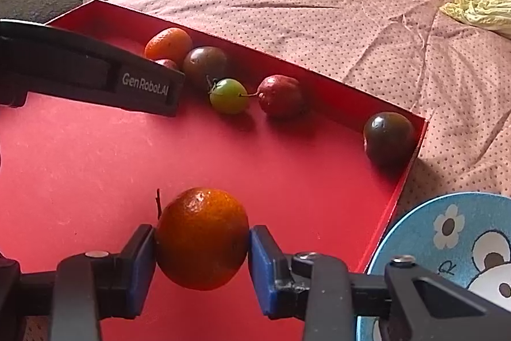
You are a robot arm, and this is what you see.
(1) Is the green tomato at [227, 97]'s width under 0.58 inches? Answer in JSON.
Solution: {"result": false}
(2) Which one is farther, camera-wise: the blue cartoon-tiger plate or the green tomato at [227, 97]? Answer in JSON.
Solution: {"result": "green tomato"}
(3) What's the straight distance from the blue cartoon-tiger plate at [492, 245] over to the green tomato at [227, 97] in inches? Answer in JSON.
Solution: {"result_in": 8.4}
